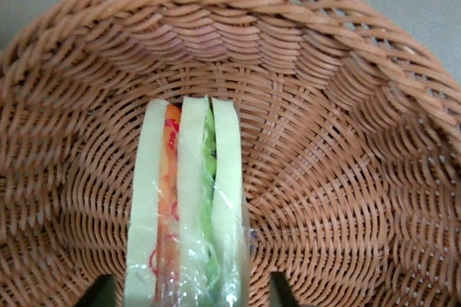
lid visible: No.
